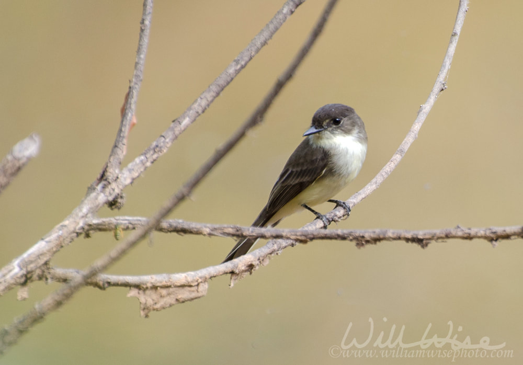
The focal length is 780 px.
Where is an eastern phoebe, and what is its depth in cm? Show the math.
Location: (314, 168)
Edges: (226, 261), (358, 116)
Size in the image = sqrt((358 - 226)^2 + (261 - 116)^2) = 196 px
True size: about 14.2 cm
Depth = focal length * true size / size in the image = 780 * 14.2 / 196 = 56.5 cm
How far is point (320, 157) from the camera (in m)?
0.563
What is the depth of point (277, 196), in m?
0.563
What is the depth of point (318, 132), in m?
0.560
